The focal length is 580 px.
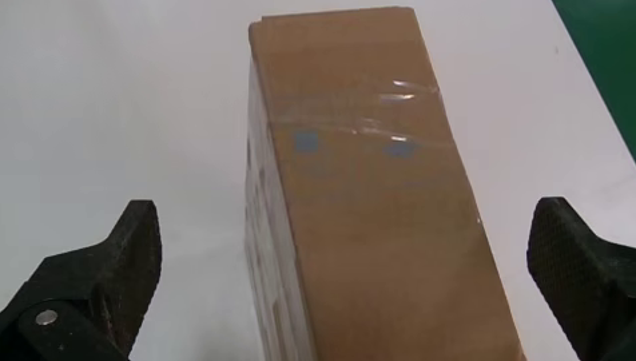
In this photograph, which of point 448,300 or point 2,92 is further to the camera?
point 2,92

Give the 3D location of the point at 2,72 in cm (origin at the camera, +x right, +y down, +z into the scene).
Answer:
(-23.3, -7.9, 42.5)

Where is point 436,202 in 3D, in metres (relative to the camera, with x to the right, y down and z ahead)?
(0.032, 0.006, 0.156)

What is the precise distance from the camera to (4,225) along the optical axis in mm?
385

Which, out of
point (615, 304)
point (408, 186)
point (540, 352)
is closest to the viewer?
point (615, 304)

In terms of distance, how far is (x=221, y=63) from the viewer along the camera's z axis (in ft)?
1.425

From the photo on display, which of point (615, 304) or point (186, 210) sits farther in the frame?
point (186, 210)

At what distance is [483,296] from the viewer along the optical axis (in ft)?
0.484

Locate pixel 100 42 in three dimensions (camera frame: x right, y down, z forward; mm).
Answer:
(-163, -104, 437)

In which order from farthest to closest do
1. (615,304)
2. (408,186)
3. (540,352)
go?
(540,352) → (408,186) → (615,304)

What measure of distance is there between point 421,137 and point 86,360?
10.6 centimetres

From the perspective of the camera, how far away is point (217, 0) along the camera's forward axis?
454mm

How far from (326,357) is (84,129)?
1.077 feet

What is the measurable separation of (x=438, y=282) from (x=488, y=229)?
266mm

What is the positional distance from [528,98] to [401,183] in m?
0.319

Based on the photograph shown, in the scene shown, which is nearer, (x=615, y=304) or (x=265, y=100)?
(x=615, y=304)

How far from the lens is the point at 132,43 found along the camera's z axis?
43.7 cm

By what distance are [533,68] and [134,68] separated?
0.302m

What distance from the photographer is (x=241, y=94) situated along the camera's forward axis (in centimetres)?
42.6

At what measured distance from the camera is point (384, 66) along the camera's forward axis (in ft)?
0.561

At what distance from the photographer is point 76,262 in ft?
0.380

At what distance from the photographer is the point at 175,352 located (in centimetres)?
36.1

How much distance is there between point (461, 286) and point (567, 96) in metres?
0.343
